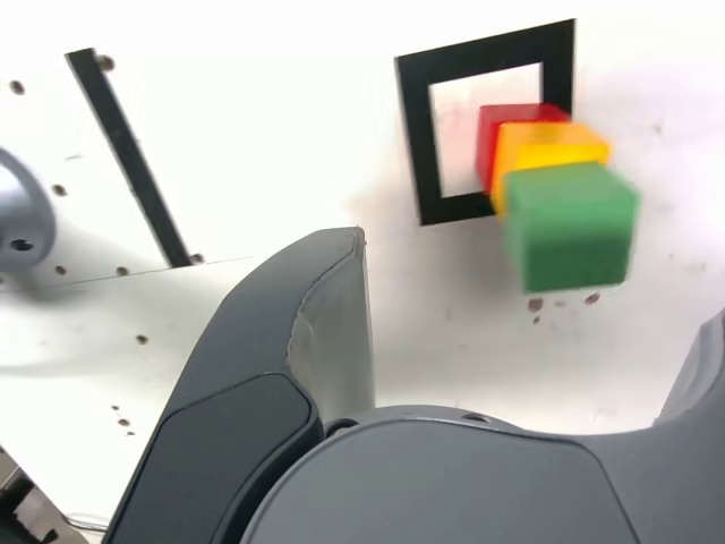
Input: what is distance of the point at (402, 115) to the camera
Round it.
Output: 26 cm.
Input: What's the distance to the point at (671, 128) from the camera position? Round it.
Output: 26 cm.
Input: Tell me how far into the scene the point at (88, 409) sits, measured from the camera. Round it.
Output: 42 cm.
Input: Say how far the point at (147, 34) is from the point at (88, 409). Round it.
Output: 35 cm.
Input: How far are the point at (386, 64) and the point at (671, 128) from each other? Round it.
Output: 17 cm.
